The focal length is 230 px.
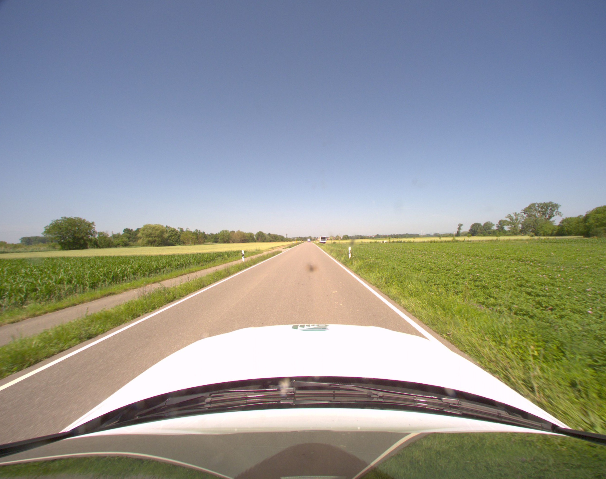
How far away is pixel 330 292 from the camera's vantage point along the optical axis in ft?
21.2

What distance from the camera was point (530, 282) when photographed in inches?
302

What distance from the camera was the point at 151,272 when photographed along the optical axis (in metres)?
13.4

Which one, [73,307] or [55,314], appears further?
[73,307]

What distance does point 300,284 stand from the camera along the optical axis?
7.86m

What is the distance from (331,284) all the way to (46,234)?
117m

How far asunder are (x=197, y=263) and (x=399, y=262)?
15630mm

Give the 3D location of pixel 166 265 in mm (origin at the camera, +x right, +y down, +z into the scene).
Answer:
(-9129, 1771, 14675)

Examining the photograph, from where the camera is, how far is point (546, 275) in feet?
32.4

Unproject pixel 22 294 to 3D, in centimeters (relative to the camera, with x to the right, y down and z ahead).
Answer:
(-938, 183, 747)

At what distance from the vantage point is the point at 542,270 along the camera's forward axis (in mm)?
11698

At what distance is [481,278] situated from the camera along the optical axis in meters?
8.71

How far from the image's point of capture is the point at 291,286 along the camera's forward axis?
294 inches

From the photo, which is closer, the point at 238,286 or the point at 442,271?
the point at 238,286

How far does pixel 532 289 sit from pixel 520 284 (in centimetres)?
170

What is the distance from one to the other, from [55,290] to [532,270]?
20.1 meters

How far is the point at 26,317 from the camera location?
20.7 feet

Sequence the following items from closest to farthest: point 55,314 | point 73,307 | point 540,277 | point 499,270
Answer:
point 55,314 → point 73,307 → point 540,277 → point 499,270

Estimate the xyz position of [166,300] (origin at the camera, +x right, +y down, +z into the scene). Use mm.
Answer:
(-3898, 1702, 6292)

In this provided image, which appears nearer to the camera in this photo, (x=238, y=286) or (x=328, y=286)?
(x=328, y=286)

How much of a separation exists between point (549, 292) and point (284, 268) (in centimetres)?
993

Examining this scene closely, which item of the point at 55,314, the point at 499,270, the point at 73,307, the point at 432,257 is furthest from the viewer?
the point at 432,257

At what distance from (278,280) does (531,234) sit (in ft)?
347
